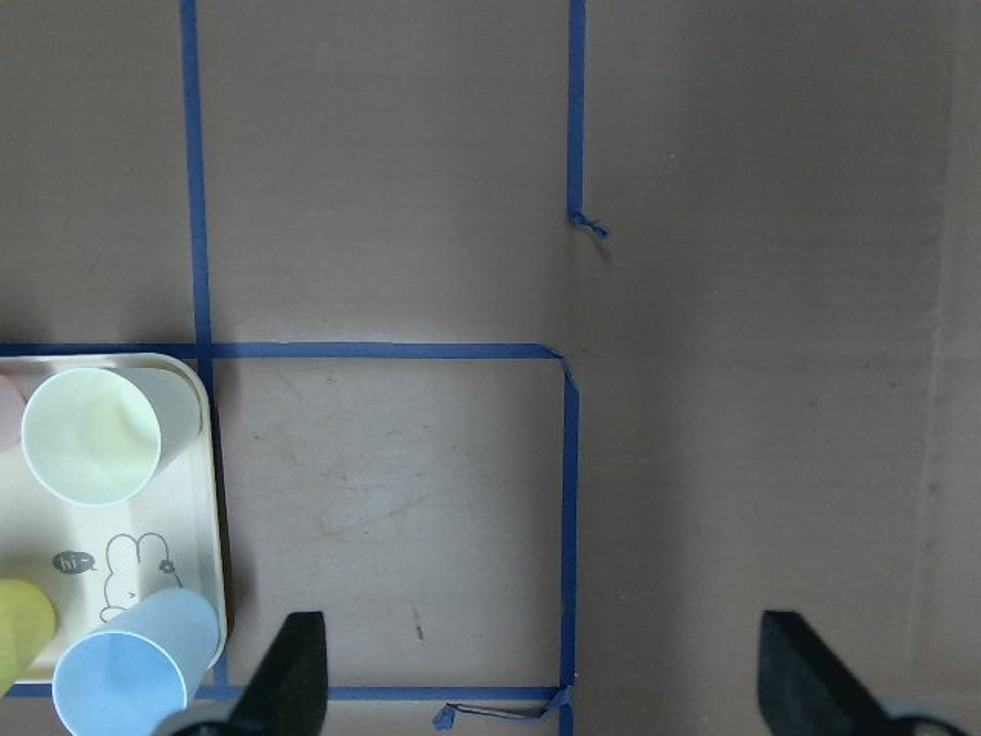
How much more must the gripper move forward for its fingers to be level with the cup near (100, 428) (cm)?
30.7 centimetres

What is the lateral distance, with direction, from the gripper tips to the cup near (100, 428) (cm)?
left: 27.5 centimetres

